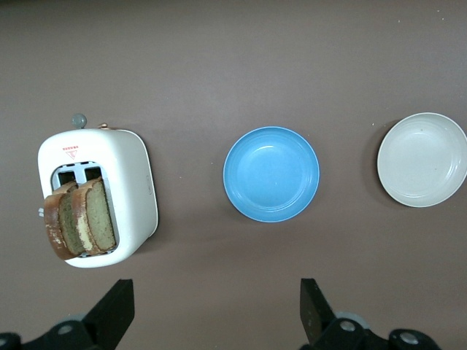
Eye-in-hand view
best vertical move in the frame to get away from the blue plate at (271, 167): down
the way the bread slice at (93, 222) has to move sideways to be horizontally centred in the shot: right.
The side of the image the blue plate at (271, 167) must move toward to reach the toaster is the left.
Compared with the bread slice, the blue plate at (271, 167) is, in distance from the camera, farther.
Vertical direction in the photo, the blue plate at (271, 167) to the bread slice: down.
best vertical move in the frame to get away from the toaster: down
